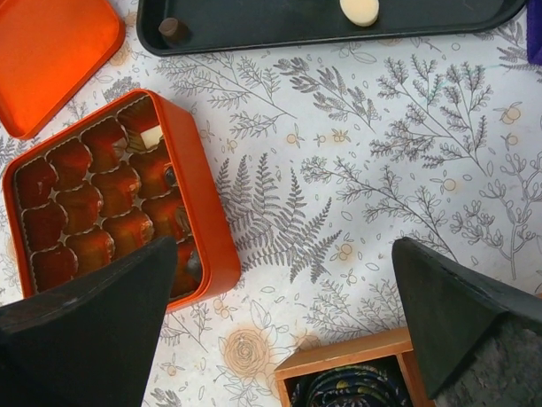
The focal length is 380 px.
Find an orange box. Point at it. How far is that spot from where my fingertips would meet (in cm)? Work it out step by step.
Where the fingertips would meet: at (284, 246), depth: about 14.9 cm
Orange box: at (208, 238), depth: about 30.4 cm
Ahead = object depth - fingertip depth = 30.4 - 14.9 = 15.5 cm
Right of the fingertips: about -6.1 cm
Down from the fingertips: about 1.4 cm
Distance = sqrt(ahead^2 + right^2 + down^2) = sqrt(15.5^2 + (-6.1)^2 + 1.4^2) = 16.7 cm
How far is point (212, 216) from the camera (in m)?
0.324
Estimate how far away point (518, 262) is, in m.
0.274
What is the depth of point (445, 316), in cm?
10.1
